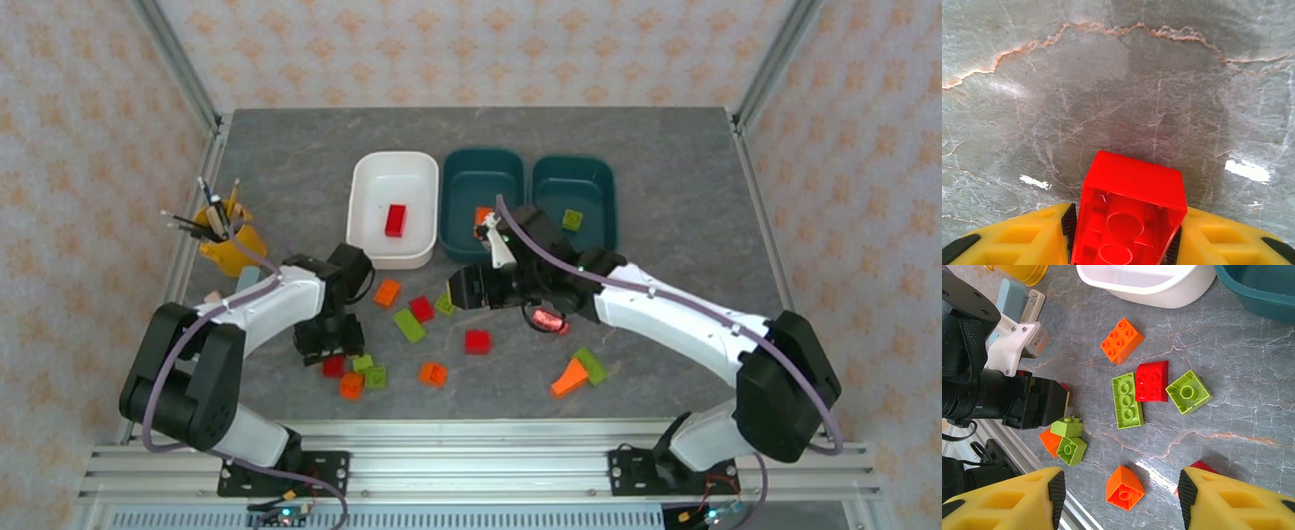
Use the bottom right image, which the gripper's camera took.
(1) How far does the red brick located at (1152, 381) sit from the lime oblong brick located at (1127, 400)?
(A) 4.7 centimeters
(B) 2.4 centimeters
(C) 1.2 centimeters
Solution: A
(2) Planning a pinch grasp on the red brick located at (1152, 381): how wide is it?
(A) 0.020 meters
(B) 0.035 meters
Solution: B
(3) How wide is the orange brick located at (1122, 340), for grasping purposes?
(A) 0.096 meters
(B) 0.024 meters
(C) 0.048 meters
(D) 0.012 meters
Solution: C
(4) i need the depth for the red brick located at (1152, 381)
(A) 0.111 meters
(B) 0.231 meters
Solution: B
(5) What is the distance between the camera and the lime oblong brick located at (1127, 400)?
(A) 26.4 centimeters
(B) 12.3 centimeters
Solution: A
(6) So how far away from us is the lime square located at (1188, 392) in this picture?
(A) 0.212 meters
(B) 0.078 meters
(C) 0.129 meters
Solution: A
